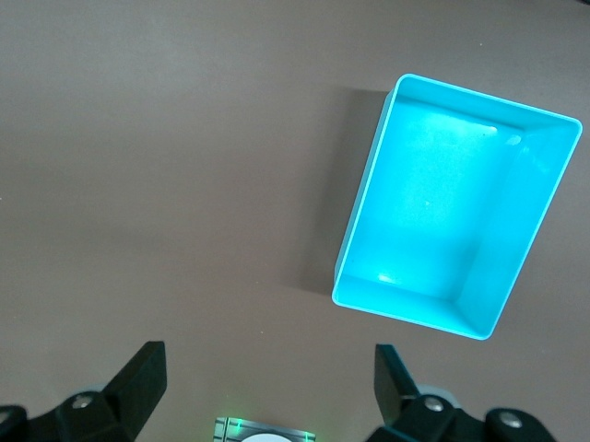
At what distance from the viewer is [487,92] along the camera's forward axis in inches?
20.68

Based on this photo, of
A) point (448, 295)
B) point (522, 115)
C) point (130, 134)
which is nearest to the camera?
point (522, 115)

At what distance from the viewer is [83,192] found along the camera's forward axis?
0.585 metres

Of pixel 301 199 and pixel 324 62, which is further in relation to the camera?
pixel 301 199

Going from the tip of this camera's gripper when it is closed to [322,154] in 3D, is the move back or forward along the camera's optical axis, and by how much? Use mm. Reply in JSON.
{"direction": "forward", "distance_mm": 393}

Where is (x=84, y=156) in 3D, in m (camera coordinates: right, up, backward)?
(-0.343, 0.107, -0.570)

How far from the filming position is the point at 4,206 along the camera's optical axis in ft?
1.953

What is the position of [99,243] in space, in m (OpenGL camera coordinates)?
(-0.339, -0.036, -0.606)

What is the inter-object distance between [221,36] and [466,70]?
1.188 feet

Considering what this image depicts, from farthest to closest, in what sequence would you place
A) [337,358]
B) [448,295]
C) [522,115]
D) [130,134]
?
[337,358] → [448,295] → [130,134] → [522,115]

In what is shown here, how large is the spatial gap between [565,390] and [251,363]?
573mm

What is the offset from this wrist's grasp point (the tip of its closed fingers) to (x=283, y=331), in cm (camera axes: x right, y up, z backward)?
(-1.4, -13.5, -47.0)

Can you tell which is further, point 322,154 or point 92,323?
point 92,323

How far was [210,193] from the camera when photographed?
0.578 m

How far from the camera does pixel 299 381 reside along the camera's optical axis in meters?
0.658

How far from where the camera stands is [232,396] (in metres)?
0.672

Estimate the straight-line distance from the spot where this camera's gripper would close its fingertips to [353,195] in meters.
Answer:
0.433

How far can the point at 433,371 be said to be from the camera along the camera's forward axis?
2.107 feet

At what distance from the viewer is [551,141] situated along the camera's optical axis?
477mm

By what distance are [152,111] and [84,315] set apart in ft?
1.272

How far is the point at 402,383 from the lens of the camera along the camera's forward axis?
0.116 meters

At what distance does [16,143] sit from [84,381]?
449 mm

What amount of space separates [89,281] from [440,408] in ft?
2.179

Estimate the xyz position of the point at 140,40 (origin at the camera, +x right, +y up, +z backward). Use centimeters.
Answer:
(-23.3, 27.0, -52.5)

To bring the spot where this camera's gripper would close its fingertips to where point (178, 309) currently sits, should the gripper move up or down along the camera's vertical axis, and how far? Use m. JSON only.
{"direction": "down", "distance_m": 0.096}

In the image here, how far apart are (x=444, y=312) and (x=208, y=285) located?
0.391 meters

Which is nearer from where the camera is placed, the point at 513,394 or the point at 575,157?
the point at 575,157
